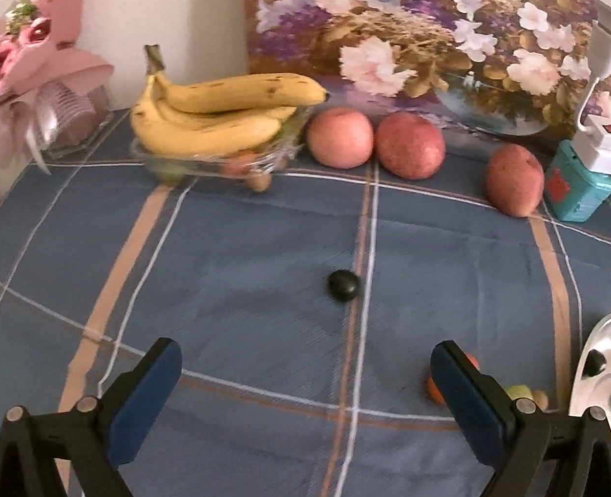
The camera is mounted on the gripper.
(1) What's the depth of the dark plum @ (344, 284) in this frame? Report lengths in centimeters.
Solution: ~22.9 centimeters
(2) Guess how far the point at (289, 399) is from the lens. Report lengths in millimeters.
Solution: ~194 millimeters
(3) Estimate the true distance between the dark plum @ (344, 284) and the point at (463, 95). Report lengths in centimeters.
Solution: ~26.9 centimeters
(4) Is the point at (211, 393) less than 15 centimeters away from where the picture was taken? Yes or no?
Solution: no
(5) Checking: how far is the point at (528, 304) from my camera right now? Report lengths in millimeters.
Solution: ~222 millimeters
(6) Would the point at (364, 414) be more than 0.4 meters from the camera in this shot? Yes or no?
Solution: no
